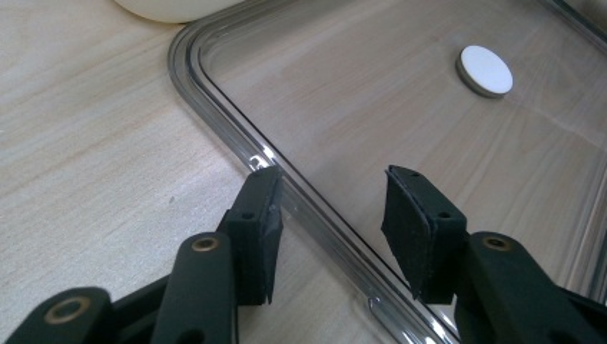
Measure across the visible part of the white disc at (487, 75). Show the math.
True span ≈ 3.5 cm
Edges: (462, 50), (505, 93)
Span in pixels = √((505 - 462)² + (93 - 50)²) = 61 px
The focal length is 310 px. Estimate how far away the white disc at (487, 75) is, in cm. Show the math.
Depth = focal length × true span / span in pixels = 310 × 3.5 / 61 = 17.8 cm
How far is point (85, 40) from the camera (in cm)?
11.7
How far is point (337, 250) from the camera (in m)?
0.113
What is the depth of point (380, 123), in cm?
14.5
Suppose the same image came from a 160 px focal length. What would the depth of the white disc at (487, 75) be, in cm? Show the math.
Depth = focal length × true span / span in pixels = 160 × 3.5 / 61 = 9.2 cm
